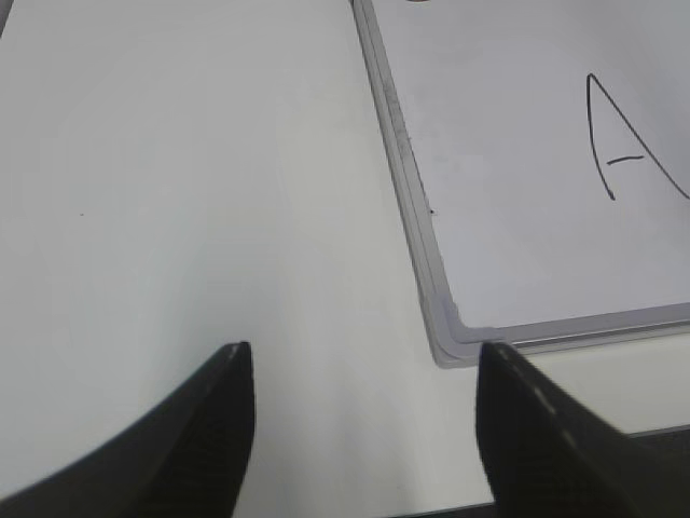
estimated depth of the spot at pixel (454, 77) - 50 centimetres
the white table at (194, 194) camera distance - 44 centimetres
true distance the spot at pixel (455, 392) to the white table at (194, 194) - 26 centimetres
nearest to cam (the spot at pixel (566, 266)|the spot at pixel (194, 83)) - the spot at pixel (566, 266)
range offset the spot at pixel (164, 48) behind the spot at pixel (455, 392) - 20 centimetres
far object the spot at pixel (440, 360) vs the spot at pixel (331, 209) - the spot at pixel (331, 209)
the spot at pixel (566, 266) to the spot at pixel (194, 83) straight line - 37 centimetres
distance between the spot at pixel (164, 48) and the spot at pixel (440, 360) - 42 centimetres
